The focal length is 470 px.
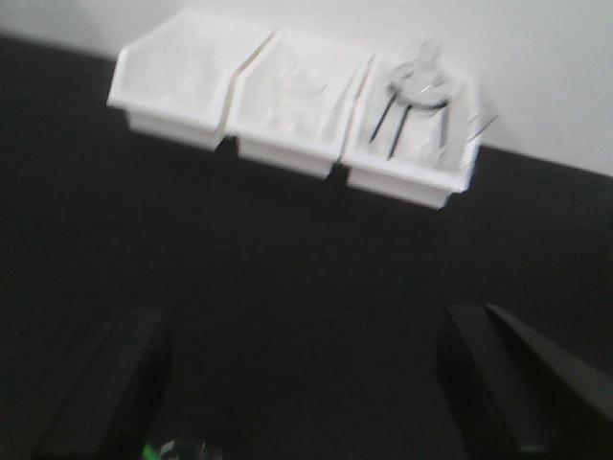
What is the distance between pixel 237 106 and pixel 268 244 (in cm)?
19.4

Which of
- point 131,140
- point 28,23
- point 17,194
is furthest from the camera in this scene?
point 28,23

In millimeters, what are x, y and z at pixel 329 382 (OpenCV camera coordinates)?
(22, 150, 423)

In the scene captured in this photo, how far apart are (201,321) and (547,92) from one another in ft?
1.98

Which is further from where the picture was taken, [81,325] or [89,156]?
[89,156]

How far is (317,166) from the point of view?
0.64 metres

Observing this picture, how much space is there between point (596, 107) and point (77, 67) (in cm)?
82.9

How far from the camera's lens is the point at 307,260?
53.3 centimetres

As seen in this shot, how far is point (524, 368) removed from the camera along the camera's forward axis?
9.1cm

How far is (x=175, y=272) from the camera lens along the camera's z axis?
49.4 cm

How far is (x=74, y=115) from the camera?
0.69 metres

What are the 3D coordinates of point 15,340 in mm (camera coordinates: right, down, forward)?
(-251, 109, 413)

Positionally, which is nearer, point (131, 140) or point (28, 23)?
point (131, 140)

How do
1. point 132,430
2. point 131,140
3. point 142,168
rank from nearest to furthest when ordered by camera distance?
1. point 132,430
2. point 142,168
3. point 131,140

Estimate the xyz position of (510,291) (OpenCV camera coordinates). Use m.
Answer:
(0.235, 0.088, 0.543)

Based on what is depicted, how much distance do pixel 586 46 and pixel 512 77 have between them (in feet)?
0.33

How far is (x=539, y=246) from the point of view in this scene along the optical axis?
0.61m

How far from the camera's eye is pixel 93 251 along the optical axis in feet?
1.64

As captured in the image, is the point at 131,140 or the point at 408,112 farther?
the point at 131,140

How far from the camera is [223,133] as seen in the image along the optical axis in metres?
0.67

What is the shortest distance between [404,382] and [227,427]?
0.16 metres

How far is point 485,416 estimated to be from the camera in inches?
3.37

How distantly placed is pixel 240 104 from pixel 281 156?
8.6 cm
